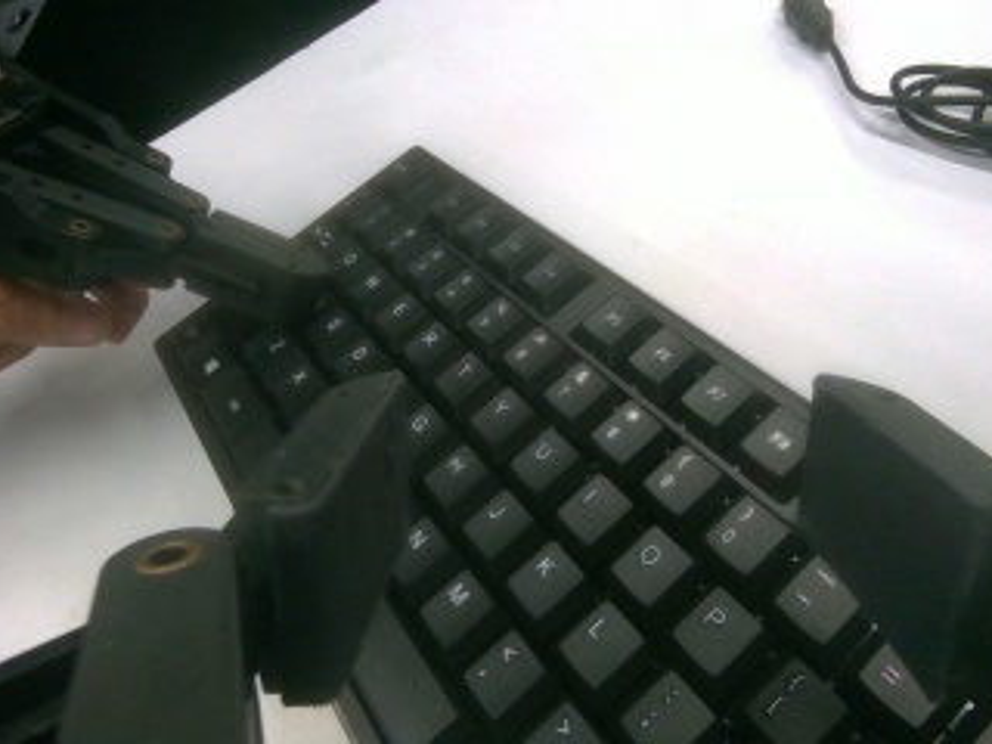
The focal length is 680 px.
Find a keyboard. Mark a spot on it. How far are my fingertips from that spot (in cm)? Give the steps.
Where the fingertips would meet: pixel (597, 411), depth: about 11.2 cm
Keyboard: pixel (615, 609), depth: about 14.3 cm
Forward = object depth - fingertip depth = 14.3 - 11.2 = 3.1 cm
Right of the fingertips: about 0.6 cm
Down from the fingertips: about 4.4 cm
Total distance = sqrt(forward^2 + right^2 + down^2) = sqrt(3.1^2 + 0.6^2 + 4.4^2) = 5.4 cm
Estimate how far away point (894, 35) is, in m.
0.268
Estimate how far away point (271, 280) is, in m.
0.216
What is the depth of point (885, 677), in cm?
12.1
